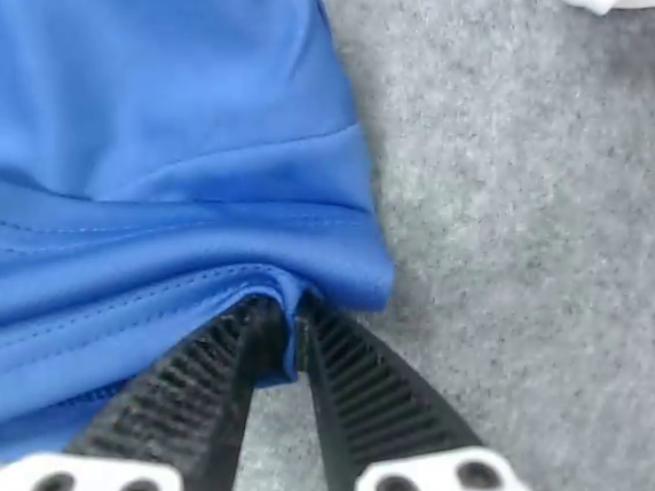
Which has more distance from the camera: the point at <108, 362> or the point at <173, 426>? point at <108, 362>
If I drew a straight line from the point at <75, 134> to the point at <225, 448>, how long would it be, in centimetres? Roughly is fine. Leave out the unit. 9
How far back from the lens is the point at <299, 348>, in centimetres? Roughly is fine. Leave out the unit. 12
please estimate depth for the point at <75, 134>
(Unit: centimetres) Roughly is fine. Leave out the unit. 13
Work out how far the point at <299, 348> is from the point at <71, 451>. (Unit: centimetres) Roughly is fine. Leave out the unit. 5
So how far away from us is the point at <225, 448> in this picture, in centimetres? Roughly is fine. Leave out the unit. 9
